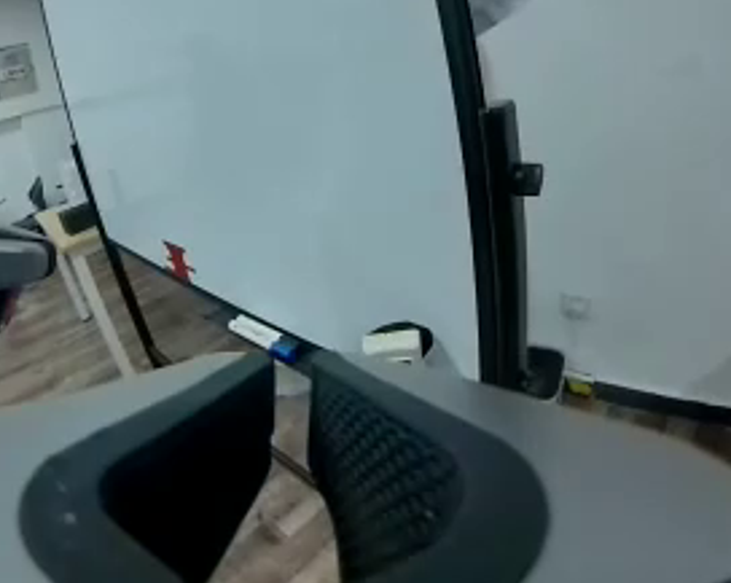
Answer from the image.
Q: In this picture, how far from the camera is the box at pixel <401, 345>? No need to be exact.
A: 16 in
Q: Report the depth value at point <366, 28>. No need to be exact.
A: 11 in
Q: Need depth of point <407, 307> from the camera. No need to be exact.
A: 17 in
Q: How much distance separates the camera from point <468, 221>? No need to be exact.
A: 13 in
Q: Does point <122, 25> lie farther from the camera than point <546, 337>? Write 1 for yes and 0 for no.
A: 0
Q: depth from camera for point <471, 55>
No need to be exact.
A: 10 in
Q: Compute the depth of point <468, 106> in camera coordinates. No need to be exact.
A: 11 in
